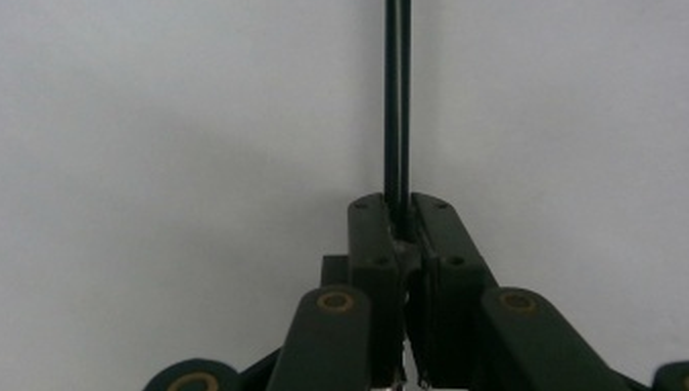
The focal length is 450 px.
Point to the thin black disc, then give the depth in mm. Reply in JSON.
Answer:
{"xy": [395, 80], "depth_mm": 100}

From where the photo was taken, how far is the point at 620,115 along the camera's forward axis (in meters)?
0.110

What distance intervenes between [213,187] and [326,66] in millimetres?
45

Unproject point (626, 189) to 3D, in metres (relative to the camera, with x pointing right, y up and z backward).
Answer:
(0.072, 0.002, -0.111)

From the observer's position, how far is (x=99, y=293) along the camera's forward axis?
0.431 ft

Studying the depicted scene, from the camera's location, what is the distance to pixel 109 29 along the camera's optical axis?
12.5 cm

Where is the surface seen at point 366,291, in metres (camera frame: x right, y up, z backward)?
(0.004, -0.017, -0.079)

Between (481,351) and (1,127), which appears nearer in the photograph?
(481,351)

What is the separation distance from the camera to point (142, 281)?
0.129 meters

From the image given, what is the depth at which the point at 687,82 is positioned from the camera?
0.354ft

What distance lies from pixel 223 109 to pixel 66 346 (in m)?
0.087

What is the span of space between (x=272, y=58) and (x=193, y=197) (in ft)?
0.145

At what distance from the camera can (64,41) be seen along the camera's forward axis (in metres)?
0.127

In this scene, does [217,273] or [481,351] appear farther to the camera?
[217,273]

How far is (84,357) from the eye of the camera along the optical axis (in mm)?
133

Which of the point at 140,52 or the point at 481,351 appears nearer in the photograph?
the point at 481,351

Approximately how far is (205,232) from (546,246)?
0.306ft

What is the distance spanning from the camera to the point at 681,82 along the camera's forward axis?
0.108m
